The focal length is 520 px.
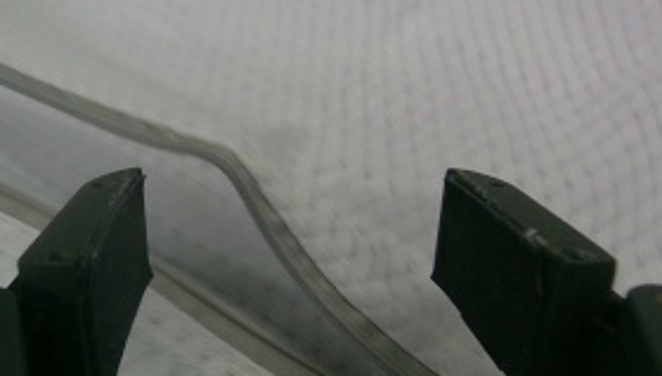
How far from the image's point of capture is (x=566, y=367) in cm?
8.0

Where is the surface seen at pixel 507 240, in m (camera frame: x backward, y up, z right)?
(-0.086, -0.008, 0.028)

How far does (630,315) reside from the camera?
0.072 m

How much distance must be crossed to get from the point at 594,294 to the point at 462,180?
1.22 inches

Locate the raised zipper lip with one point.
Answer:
(261, 225)

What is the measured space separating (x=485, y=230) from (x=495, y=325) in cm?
1.6

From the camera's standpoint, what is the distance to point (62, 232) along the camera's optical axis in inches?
2.87

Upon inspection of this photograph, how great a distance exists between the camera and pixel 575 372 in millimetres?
80

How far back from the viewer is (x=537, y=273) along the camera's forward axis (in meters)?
0.079

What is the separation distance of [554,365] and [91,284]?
0.222ft

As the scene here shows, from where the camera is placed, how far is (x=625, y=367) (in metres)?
0.071

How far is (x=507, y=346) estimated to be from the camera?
3.42 inches

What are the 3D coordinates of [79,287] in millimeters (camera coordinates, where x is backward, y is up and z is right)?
(-65, -13, -34)

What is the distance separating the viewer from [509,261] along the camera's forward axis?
8.6 cm

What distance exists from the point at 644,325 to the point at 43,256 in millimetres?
79
